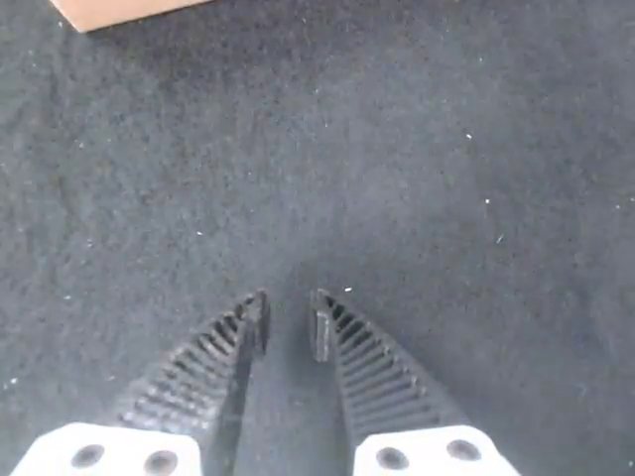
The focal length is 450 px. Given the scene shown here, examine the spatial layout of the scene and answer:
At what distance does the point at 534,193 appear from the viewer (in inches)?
5.60

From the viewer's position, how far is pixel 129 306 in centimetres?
13.6

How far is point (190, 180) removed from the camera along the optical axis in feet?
0.468

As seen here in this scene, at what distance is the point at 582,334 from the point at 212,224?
0.117 meters

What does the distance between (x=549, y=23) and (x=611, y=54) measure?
0.078 feet

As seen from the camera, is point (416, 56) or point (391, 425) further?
point (416, 56)

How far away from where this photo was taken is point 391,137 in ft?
0.478

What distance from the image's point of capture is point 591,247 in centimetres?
13.9

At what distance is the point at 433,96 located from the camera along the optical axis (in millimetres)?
148

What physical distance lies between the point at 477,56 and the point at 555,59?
0.096ft

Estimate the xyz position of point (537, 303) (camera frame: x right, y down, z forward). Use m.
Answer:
(0.068, 0.021, 0.137)

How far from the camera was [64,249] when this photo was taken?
0.455 feet

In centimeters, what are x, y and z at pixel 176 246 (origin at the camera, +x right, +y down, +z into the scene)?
(-4.2, 0.4, 13.9)

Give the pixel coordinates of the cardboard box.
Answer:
(108, 9)

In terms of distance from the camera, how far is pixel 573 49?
0.156 metres

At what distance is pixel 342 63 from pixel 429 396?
0.108 metres

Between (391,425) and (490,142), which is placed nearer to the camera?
(391,425)
